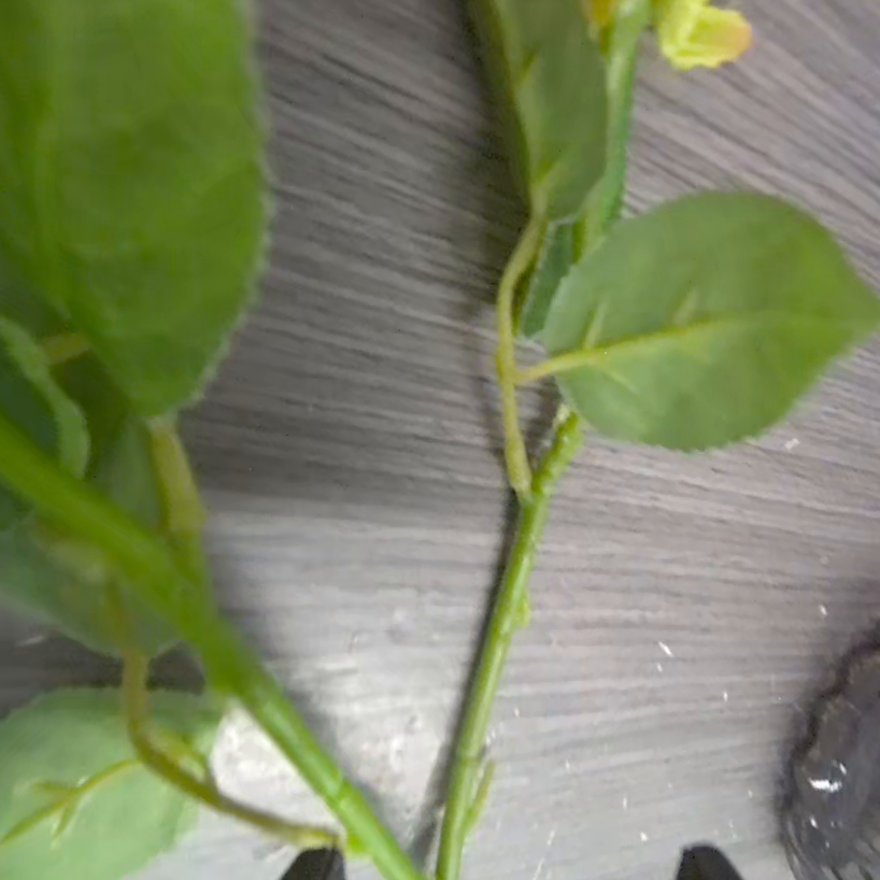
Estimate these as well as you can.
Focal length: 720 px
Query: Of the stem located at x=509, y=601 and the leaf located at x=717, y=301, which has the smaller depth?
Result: leaf
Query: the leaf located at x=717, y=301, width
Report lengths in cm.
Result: 4.3
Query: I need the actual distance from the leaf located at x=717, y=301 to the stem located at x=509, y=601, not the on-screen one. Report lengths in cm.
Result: 6.7
